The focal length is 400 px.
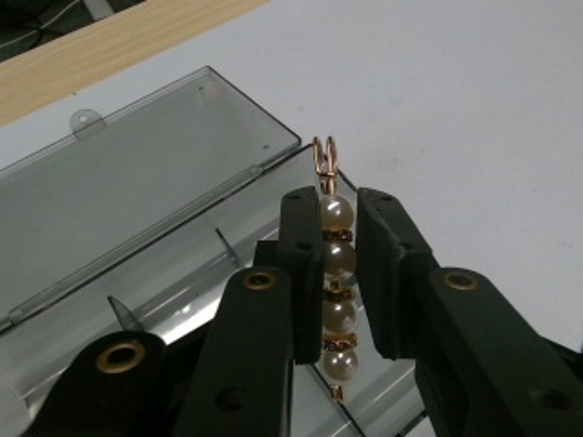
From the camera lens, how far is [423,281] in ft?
0.248

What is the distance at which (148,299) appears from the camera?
0.207 meters

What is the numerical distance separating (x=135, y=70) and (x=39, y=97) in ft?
0.253

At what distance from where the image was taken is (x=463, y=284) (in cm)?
7.3

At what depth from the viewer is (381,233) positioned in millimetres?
89

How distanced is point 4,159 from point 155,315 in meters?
0.159

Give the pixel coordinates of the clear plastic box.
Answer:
(115, 237)

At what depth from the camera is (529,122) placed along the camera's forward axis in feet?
0.805

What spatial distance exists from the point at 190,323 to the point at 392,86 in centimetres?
19.8

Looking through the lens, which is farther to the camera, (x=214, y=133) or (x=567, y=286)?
(x=214, y=133)

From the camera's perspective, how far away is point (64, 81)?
308 millimetres

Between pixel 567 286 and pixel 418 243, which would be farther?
pixel 567 286

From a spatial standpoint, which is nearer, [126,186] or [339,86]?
[126,186]

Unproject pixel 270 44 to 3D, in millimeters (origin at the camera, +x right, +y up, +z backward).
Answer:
(-15, 130, -296)

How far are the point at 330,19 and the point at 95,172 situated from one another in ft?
0.671

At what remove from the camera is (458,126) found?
24.7cm

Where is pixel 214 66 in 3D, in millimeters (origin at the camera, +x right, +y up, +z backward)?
(-56, 111, -289)

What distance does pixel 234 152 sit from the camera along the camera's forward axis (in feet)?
0.761

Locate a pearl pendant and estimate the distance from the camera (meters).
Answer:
(336, 274), 0.106 meters
